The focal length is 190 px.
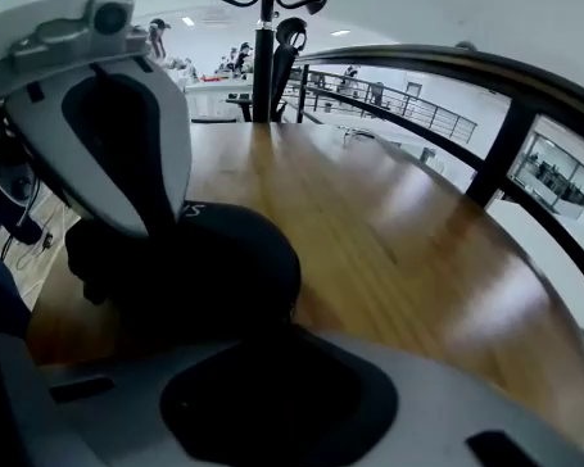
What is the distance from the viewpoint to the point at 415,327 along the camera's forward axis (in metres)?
0.119

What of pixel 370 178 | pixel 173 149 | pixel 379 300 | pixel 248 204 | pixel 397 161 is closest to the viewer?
pixel 173 149

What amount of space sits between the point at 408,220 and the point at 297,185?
142mm

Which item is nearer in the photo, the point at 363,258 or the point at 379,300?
the point at 379,300

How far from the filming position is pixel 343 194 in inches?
9.22

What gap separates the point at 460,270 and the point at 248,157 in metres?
0.317

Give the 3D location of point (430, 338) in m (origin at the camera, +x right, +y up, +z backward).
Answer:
(0.099, -0.075, -0.113)

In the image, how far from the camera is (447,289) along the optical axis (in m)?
0.145

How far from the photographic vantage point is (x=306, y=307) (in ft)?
0.411

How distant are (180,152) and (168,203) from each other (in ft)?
0.092

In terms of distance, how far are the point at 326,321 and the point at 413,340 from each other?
6.4cm

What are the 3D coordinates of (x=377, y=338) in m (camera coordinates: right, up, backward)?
(0.056, -0.068, -0.112)

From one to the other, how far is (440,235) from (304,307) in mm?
188

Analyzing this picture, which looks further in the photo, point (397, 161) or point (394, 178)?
point (397, 161)

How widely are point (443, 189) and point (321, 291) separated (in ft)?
1.051

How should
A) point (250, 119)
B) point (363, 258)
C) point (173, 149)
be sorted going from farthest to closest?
point (250, 119) → point (363, 258) → point (173, 149)

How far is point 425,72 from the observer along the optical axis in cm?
36.8

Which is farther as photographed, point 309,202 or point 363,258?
point 309,202

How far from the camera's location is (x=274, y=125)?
17.54 inches

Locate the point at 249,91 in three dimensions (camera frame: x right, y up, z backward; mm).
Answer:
(-364, 1246, -1438)

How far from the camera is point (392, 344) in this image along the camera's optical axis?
0.359 ft

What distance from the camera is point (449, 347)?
0.108 meters

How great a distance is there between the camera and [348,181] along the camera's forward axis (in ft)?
0.856
